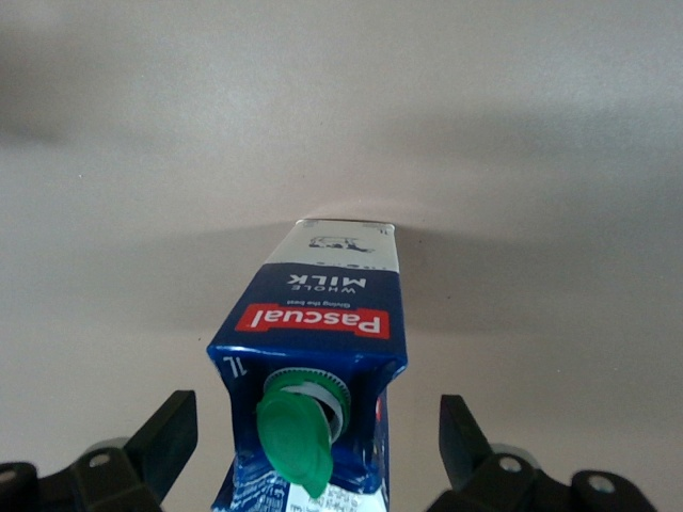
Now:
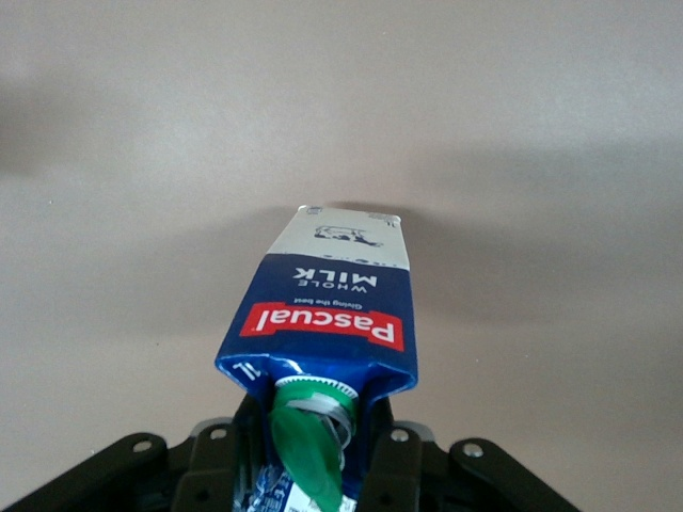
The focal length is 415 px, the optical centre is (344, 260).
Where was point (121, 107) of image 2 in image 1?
[166, 64]
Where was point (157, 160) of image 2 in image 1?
[206, 131]
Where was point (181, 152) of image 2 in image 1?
[236, 122]
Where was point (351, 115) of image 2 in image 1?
[444, 87]
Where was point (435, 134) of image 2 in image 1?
[542, 115]
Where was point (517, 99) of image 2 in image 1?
[648, 75]
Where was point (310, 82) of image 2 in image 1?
[397, 44]
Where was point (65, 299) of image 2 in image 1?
[95, 285]
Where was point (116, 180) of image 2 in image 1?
[158, 153]
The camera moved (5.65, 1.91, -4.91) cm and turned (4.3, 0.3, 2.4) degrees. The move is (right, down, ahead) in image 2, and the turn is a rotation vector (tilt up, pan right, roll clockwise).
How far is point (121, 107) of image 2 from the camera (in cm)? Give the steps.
In image 1: (166, 64)
Lens distortion: small
Corrected for the turn = (166, 64) rotated by (-4.3, -0.3, -2.4) degrees = (162, 108)
Shift in x = 162 − 121 = 41 px
Pixels from centre = 162 − 344 = -182 px
Depth = (focal length × move right − pixels from centre × move ahead) / shift = (415 × 5.65 − (-182) × (-4.91)) / 41 = (2344.75 − 893.62) / 41 = 1451.13 / 41 = 35.4 cm
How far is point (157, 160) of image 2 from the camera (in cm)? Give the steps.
In image 1: (206, 131)
Lens distortion: small
Corrected for the turn = (206, 131) rotated by (-4.3, -0.3, -2.4) degrees = (202, 170)
Shift in x = 202 − 157 = 45 px
Pixels from centre = 202 − 344 = -142 px
Depth = (focal length × move right − pixels from centre × move ahead) / shift = (415 × 5.65 − (-142) × (-4.91)) / 45 = (2344.75 − 697.22) / 45 = 1647.53 / 45 = 36.6 cm
